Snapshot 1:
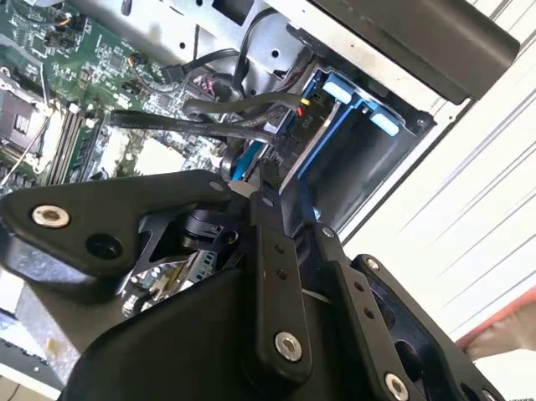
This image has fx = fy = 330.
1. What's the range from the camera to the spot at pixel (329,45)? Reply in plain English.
Roughly 159 mm from the viewpoint.
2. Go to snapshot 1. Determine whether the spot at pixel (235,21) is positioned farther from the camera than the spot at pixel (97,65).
no
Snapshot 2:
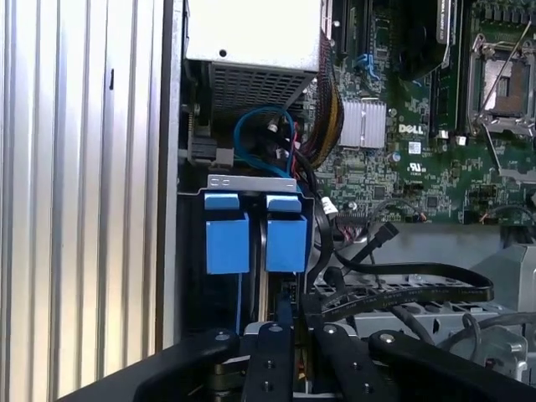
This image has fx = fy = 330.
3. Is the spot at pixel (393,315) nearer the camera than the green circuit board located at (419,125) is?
yes
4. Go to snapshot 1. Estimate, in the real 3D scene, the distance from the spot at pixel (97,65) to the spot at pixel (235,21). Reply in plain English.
Looks like 181 mm.
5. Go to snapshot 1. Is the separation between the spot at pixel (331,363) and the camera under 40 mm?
no
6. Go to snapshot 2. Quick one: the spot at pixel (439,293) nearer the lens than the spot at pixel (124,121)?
yes
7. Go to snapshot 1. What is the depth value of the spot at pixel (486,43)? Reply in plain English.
Around 148 mm.
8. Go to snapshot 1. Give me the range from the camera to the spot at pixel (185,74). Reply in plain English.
Approximately 312 mm.
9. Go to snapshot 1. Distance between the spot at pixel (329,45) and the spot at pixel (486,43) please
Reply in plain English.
I get 70 mm.
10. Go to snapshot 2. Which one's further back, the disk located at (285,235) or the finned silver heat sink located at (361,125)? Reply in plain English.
The finned silver heat sink is the more distant one.
